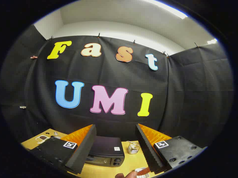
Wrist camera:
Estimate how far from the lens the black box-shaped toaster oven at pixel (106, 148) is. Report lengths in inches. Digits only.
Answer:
12.3
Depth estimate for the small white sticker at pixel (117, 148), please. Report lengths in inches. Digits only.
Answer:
12.6
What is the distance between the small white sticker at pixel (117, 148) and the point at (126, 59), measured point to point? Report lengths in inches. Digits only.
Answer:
37.4
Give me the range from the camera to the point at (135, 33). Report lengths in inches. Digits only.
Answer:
39.9
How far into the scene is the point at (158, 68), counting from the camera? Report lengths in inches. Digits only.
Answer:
38.4
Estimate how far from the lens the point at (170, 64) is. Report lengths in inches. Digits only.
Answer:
39.9
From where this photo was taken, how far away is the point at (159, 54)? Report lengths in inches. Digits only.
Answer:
40.9
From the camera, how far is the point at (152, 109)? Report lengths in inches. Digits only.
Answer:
33.8
